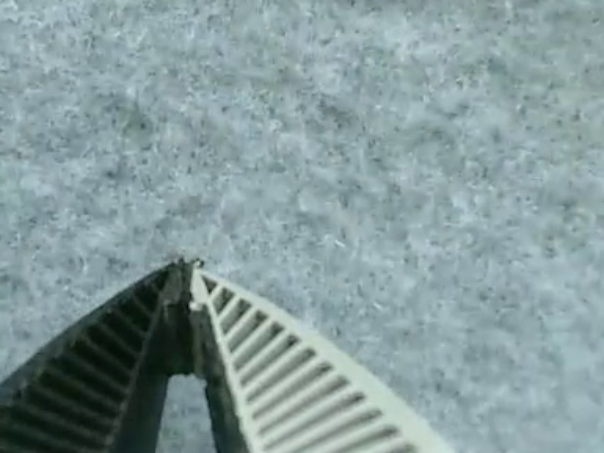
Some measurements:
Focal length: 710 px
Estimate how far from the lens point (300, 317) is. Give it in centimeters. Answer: I'd estimate 14.2cm.
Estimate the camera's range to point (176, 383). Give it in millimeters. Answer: Roughly 138mm.
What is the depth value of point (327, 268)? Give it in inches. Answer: Its depth is about 5.6in.
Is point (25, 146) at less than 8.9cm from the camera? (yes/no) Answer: no
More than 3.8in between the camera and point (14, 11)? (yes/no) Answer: yes
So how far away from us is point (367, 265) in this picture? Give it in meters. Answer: Close to 0.144m.
